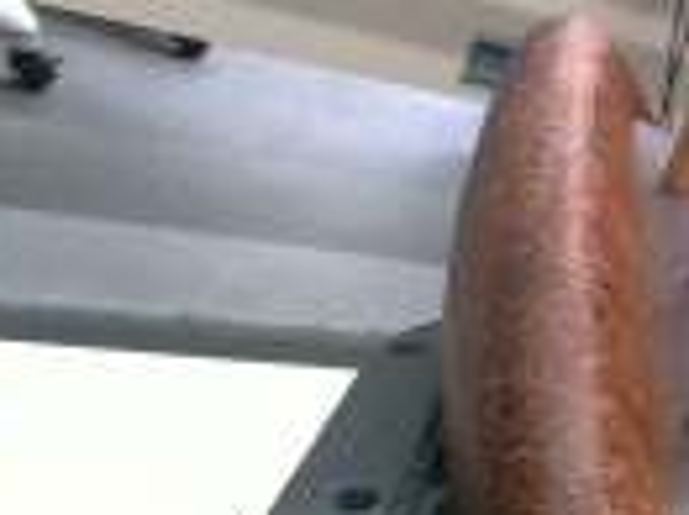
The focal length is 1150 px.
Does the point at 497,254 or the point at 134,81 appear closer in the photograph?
the point at 497,254

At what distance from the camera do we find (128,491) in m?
0.31

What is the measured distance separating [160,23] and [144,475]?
107.8cm

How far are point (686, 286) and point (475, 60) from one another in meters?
1.36

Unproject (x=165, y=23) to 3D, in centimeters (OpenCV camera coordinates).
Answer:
(-18.1, -25.2, 134.4)

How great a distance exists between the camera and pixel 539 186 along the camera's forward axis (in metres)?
0.08

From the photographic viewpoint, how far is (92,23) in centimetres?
206.6

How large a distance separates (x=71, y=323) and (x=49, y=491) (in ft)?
3.60

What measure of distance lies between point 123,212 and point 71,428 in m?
1.30

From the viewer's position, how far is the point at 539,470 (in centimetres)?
6.9

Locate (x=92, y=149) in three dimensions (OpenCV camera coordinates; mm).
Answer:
(-330, -145, 1719)

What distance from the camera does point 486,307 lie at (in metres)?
0.08

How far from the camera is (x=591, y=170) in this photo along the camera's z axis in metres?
0.08

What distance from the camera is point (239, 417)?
1.172ft

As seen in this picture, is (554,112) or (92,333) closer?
(554,112)

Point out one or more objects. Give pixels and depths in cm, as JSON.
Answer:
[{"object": "hairbrush", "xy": [570, 496], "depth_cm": 6.8}]

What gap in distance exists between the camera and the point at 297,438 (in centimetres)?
35.3

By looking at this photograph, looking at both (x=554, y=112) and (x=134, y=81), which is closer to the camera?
(x=554, y=112)
